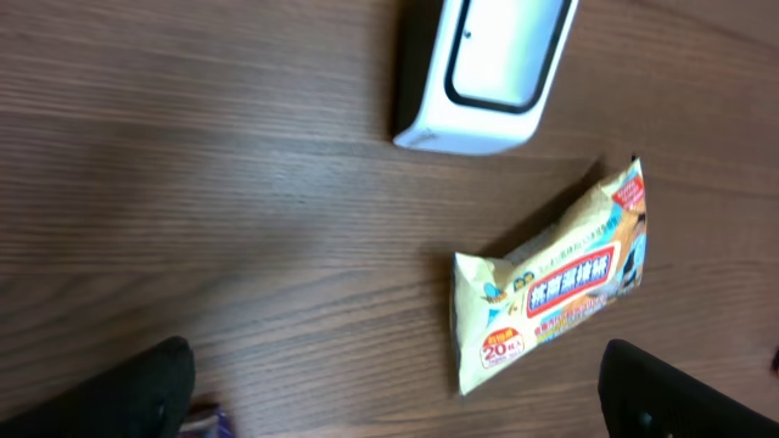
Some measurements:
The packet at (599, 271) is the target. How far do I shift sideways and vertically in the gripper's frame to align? right: 17.8 centimetres and down: 11.5 centimetres
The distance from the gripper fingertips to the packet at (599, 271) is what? 30.0 centimetres
